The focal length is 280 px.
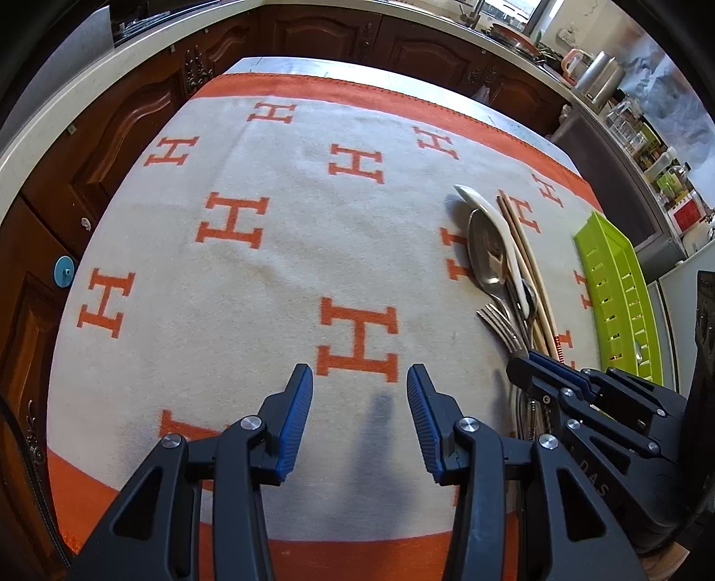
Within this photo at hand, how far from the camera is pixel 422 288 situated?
0.178m

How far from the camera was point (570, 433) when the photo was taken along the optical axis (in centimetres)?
8.2

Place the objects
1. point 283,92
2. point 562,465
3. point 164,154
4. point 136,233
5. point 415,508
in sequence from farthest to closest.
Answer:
point 283,92, point 164,154, point 136,233, point 415,508, point 562,465

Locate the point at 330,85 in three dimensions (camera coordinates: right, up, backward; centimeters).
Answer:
(-3.2, 27.8, -26.8)

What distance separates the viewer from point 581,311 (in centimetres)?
21.1

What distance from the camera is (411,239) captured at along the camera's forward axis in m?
0.191

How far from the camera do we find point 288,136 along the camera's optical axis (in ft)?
0.693

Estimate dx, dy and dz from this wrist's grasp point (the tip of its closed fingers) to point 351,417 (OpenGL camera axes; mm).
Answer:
(-2, -26, -9)

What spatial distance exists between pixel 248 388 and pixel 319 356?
0.043 metres

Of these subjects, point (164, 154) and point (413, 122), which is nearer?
point (164, 154)

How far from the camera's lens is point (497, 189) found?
245 millimetres

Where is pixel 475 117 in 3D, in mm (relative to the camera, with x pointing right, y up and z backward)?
(186, 287, -324)

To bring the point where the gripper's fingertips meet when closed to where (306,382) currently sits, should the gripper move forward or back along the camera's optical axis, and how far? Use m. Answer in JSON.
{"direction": "back", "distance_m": 0.018}

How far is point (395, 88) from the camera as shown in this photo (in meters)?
0.307

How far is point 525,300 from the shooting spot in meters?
0.176

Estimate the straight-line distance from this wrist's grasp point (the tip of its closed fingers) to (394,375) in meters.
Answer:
0.032

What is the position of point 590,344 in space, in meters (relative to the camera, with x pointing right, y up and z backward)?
(0.236, -0.042, -0.199)

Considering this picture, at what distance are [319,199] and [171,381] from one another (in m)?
0.156

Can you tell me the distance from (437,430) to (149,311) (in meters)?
0.166

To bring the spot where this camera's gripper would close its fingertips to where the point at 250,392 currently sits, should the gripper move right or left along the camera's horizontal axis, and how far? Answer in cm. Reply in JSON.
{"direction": "left", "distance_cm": 5.6}

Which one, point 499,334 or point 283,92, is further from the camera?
point 283,92

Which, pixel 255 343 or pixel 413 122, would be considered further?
pixel 413 122

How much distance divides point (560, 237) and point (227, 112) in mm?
393

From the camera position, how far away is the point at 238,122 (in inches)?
8.29

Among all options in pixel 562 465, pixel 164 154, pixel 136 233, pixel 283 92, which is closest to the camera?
pixel 562 465

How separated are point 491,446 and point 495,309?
0.138m

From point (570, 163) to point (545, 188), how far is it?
0.258m
